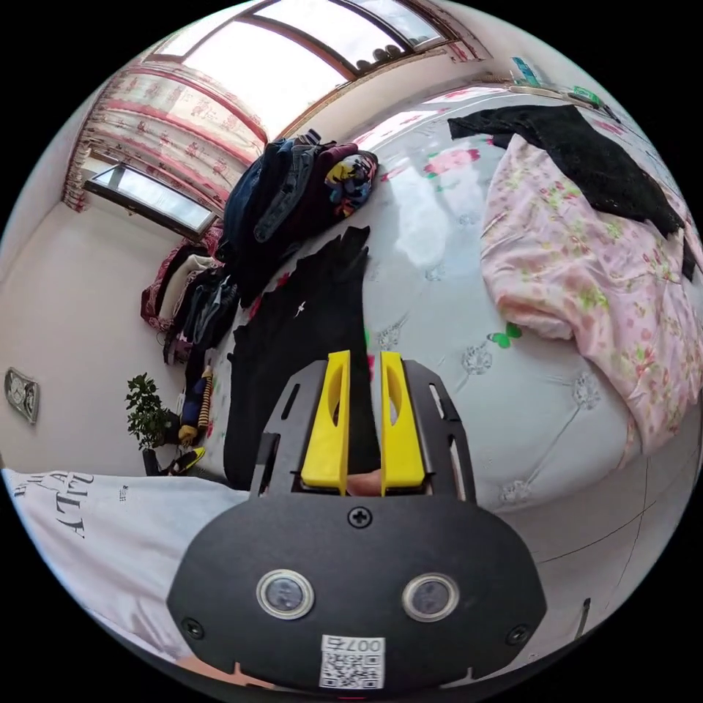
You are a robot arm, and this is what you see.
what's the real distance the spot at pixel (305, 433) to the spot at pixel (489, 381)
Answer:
188 mm
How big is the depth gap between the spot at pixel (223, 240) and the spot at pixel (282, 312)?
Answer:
135 mm
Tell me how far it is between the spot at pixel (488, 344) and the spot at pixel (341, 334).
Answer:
222 mm
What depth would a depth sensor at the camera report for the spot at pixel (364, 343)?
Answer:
303 mm
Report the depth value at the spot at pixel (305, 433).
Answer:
74 mm
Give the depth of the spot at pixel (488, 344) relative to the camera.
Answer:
190 mm
